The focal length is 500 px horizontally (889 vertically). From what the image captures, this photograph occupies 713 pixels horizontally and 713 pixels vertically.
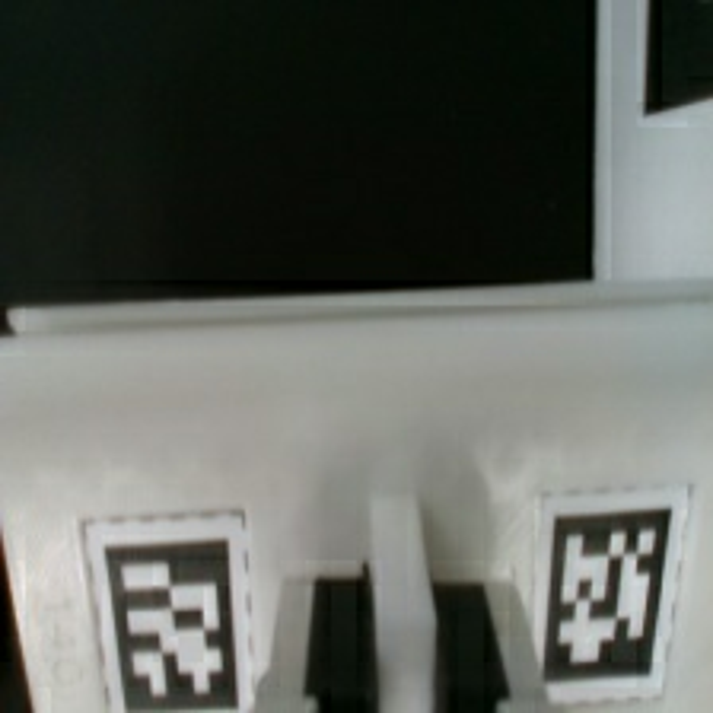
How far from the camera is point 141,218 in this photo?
0.105 m

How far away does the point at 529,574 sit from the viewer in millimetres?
111

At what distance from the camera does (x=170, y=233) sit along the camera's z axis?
0.106 metres

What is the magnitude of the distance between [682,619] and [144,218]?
12.8 cm

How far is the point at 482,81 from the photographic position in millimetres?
105

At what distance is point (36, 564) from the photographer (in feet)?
0.348

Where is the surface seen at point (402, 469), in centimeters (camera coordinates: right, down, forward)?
(0.9, 1.4, 10.6)

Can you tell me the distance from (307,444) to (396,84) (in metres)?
0.046

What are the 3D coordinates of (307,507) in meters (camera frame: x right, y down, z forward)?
(-0.012, 0.019, 0.106)

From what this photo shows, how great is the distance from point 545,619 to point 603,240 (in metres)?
0.050

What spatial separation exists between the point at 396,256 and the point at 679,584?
0.076 m

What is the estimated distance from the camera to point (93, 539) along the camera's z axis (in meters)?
0.106

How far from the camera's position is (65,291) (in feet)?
0.347

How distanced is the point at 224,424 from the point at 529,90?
0.244 feet

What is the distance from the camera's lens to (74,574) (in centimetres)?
10.7

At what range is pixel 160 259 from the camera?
0.351 feet

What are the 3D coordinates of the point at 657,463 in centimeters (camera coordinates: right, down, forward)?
(6.3, 1.3, 10.7)

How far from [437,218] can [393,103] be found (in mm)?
17
